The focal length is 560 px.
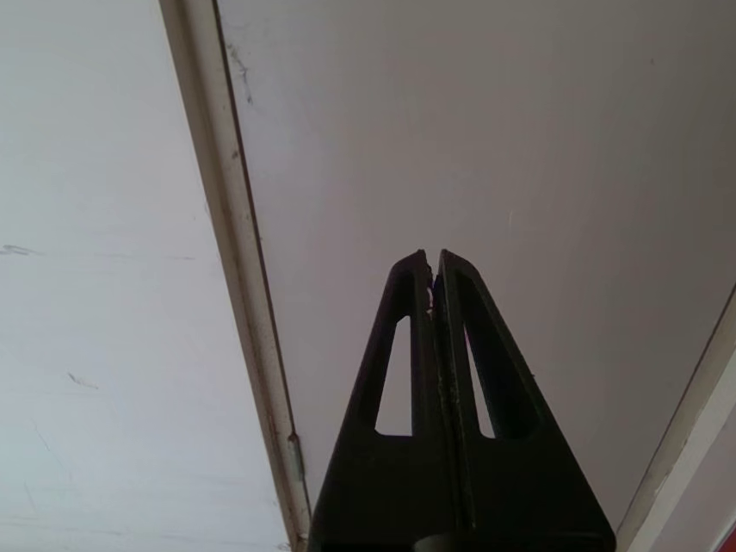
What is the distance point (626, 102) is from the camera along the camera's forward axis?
1.582 ft

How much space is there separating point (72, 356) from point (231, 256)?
28.0 cm

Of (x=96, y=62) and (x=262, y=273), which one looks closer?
(x=96, y=62)

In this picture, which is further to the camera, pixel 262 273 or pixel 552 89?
pixel 262 273

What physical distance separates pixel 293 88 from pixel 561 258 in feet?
1.048

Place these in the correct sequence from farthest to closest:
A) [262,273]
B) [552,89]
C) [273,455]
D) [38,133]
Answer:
[273,455], [262,273], [38,133], [552,89]

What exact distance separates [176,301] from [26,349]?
24.6cm

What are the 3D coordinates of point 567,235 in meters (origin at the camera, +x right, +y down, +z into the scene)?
(0.206, -0.042, 0.567)

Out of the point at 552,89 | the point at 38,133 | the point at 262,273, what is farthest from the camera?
the point at 262,273

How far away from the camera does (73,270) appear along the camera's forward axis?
0.630m

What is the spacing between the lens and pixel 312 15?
470mm

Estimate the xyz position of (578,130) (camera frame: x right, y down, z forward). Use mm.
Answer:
(191, -132, 501)

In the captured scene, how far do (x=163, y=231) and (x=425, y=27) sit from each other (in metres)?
0.326

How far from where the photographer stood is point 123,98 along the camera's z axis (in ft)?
1.641

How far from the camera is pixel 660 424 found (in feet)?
2.368

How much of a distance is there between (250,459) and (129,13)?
0.600 m

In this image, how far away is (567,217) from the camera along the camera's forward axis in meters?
0.555

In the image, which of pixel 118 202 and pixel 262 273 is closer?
pixel 118 202

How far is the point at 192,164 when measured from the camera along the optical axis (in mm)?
532

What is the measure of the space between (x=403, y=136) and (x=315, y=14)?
0.128 meters

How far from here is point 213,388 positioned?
726 millimetres

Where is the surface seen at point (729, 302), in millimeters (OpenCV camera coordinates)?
(398, 29, 596)

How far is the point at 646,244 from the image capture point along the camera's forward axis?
0.564m
